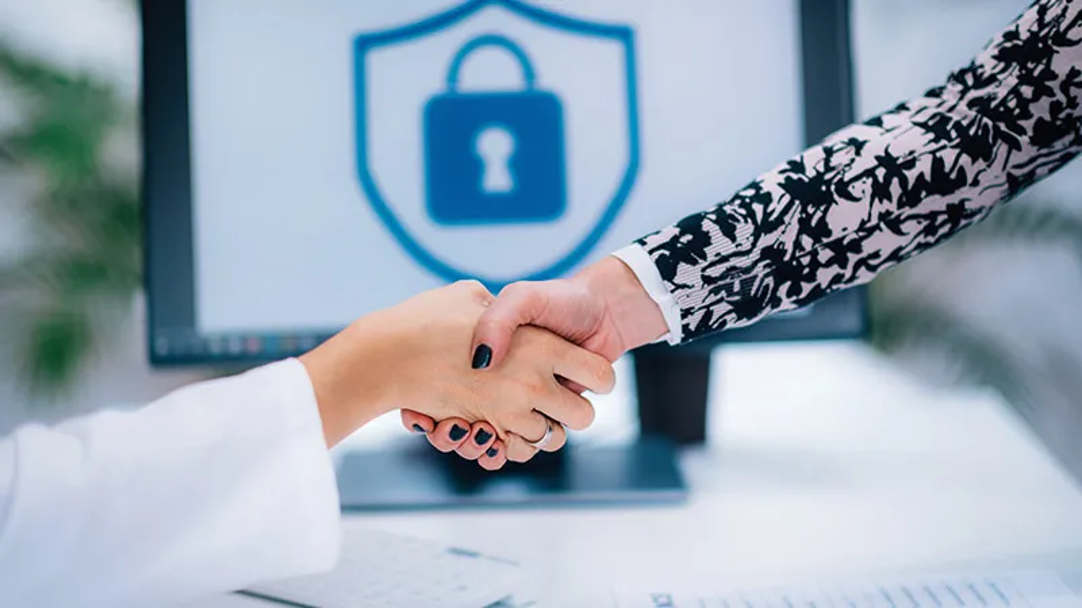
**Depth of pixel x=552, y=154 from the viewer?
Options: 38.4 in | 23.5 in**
38.4 in

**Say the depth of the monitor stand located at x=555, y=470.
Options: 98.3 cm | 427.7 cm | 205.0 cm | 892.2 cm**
98.3 cm

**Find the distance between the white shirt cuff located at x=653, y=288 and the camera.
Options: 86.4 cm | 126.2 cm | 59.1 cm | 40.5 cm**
86.4 cm

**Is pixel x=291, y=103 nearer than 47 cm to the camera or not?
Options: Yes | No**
No

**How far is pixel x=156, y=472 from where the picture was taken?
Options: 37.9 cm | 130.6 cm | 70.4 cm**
70.4 cm

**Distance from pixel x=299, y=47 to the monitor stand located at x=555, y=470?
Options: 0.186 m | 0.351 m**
0.351 m

